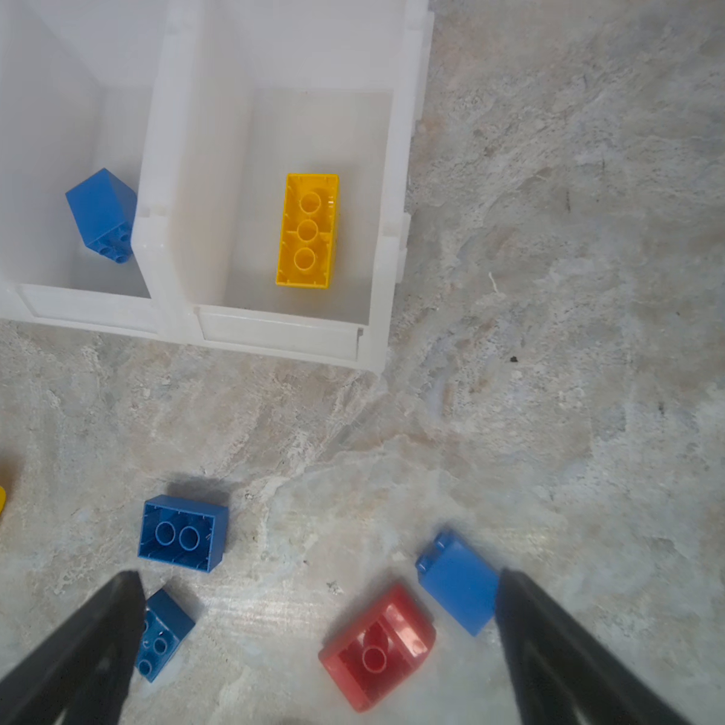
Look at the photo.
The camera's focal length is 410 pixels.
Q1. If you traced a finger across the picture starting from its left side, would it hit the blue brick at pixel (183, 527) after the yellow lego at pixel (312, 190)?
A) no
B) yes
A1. A)

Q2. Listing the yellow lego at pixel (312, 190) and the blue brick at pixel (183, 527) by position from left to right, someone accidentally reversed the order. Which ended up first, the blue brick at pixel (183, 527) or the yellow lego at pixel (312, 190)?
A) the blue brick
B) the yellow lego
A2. B)

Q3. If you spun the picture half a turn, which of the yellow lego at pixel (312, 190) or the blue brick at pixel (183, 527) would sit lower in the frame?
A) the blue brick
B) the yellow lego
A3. B)

